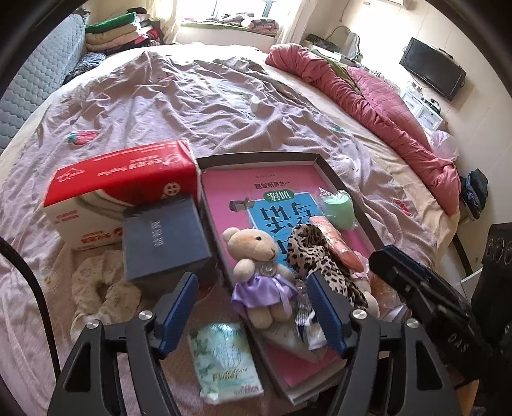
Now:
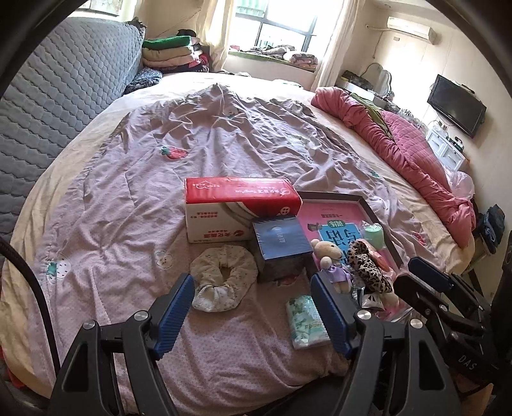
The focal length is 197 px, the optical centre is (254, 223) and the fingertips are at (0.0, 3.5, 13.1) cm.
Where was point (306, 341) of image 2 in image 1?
[215, 397]
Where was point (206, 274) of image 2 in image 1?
[77, 299]
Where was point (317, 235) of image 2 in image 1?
[244, 217]
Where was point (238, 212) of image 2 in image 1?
[103, 204]
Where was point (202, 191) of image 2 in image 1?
[64, 184]
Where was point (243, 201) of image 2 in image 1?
[103, 187]
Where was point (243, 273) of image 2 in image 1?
[121, 293]
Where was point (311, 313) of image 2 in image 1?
[220, 356]
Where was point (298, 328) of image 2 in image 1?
[203, 377]
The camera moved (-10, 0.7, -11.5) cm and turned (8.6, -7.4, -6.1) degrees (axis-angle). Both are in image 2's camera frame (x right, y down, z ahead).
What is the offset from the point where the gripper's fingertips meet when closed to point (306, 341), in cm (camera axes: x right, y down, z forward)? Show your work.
Match in image 1: (215, 397)
Lens distortion: too large to triangulate
Depth ~ 21.0 cm
Right of the camera ~ 6.5 cm
Down from the camera ~ 14.8 cm
Offset = (right, down, depth) - fingertips = (6.5, 14.8, 21.0) - (0.0, 3.5, 13.1) = (6.5, 11.3, 7.9) cm
Between the fingers? no
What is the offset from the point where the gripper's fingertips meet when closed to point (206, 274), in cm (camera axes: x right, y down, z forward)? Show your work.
Match in image 1: (77, 299)
Lens distortion: too large to triangulate
Depth ~ 24.7 cm
Right of the camera ~ -6.3 cm
Down from the camera ~ 6.6 cm
Offset = (right, down, depth) - fingertips = (-6.3, 6.6, 24.7) - (0.0, 3.5, 13.1) = (-6.3, 3.1, 11.6) cm
Between the fingers? no
